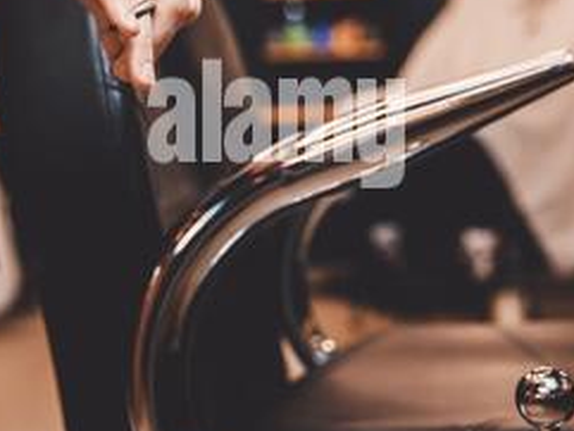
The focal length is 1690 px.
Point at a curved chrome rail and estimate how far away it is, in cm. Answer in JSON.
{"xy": [277, 196], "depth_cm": 122.6}
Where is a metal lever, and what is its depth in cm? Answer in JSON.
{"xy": [548, 410], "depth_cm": 115.7}
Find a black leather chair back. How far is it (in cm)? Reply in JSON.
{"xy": [103, 203], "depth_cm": 132.5}
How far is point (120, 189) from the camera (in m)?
1.32
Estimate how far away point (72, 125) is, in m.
1.32
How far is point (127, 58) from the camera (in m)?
1.13
